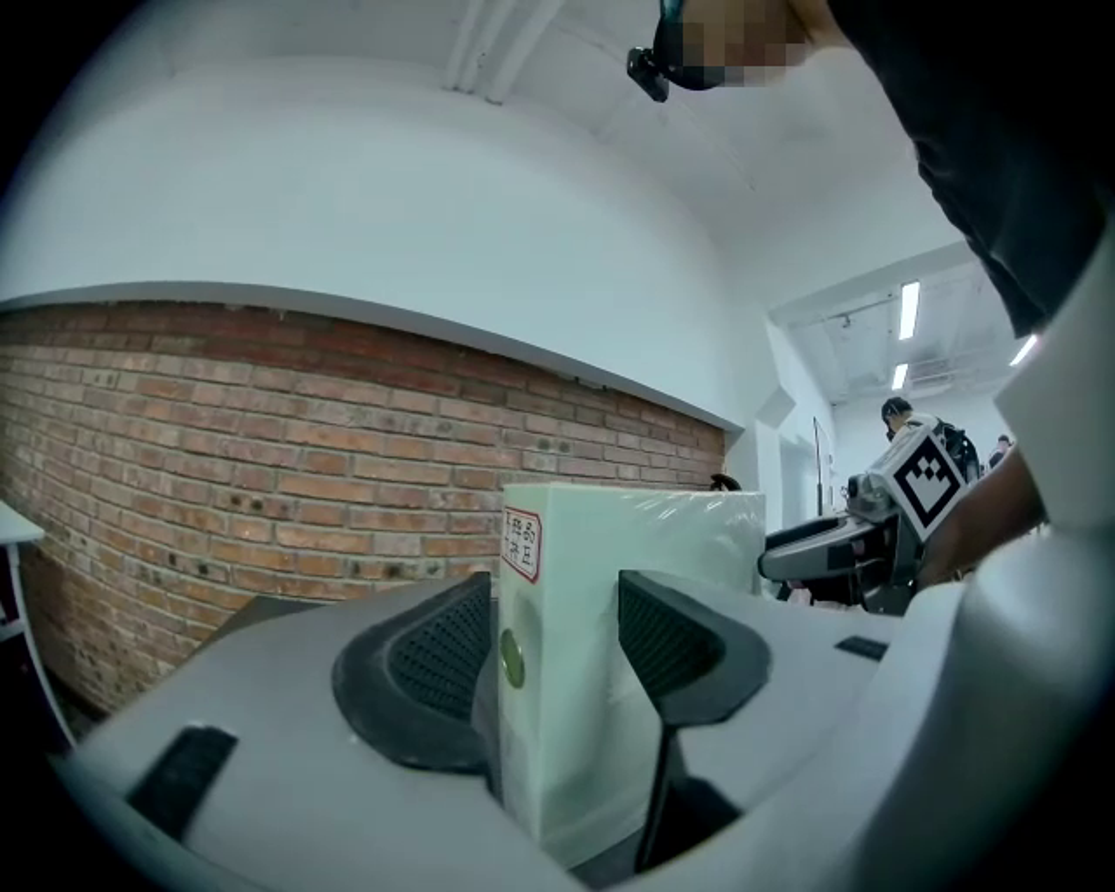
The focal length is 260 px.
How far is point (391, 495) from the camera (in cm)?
55.4
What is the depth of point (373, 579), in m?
0.50
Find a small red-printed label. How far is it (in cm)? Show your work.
Pixel: (525, 561)
Edge pixels: (521, 511), (521, 574)
Span in pixels = 574 − 511 = 63 px
Physical span ≈ 2.6 cm
Distance = focal length × physical span ÷ span in pixels = 260 × 2.6 ÷ 63 = 10.7 cm
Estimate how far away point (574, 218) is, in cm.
79.4
